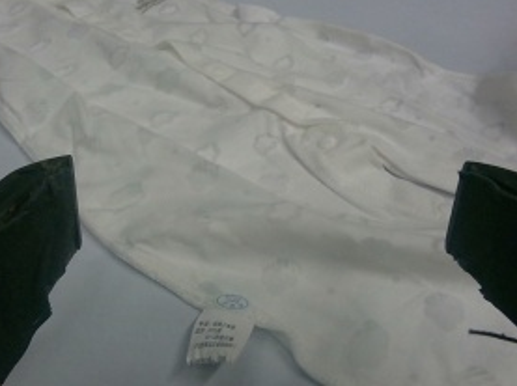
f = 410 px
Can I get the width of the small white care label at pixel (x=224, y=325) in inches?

~0.9 inches

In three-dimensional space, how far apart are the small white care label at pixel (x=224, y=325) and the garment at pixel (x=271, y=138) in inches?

~4.6 inches

